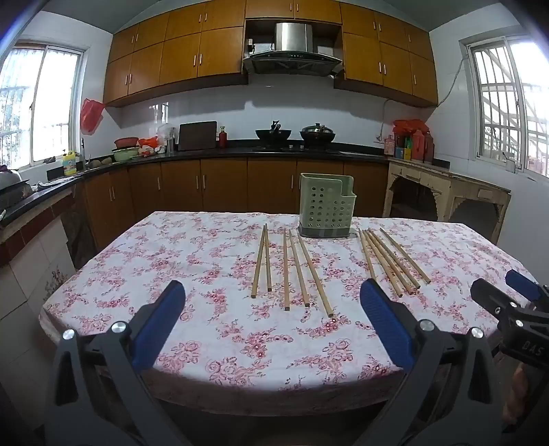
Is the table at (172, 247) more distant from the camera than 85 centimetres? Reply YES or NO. NO.
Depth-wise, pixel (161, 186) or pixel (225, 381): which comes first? Pixel (225, 381).
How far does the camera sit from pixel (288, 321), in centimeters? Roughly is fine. About 26 centimetres.
